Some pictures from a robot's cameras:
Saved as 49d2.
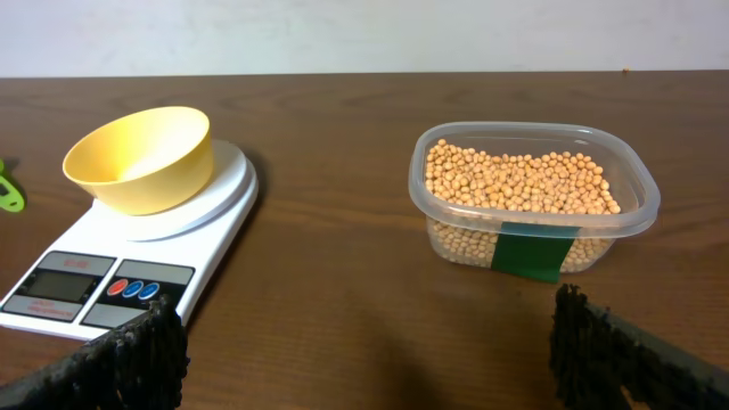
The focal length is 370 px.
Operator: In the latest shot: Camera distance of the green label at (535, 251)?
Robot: 25.1 cm
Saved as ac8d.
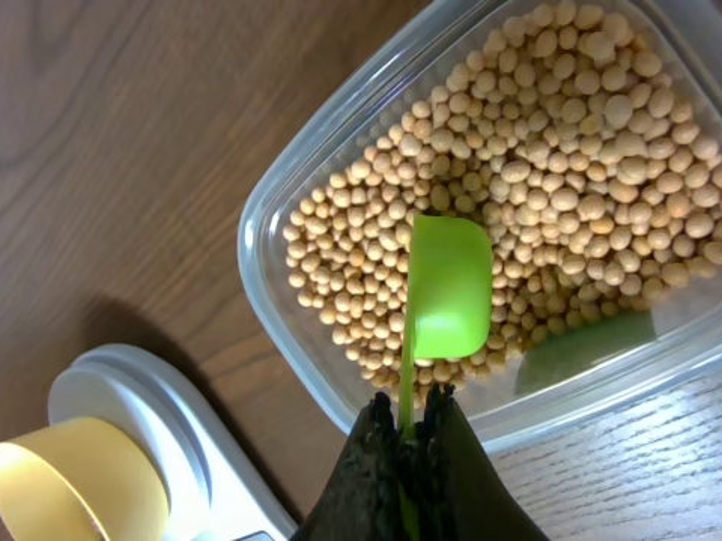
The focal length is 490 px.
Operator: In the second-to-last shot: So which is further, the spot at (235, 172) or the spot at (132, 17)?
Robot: the spot at (132, 17)
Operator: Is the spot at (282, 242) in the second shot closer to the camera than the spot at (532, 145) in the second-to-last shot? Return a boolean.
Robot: true
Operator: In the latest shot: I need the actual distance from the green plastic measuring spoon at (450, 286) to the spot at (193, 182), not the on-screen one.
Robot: 19.8 cm
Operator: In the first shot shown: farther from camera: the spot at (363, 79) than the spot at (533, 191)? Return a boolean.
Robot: true
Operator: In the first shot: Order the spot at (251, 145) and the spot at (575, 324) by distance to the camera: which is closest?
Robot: the spot at (575, 324)
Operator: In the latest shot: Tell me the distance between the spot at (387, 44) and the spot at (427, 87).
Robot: 2.0 cm
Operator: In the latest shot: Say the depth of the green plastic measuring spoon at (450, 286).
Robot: 13.1 cm
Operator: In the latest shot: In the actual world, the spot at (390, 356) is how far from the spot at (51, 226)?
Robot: 29.5 cm
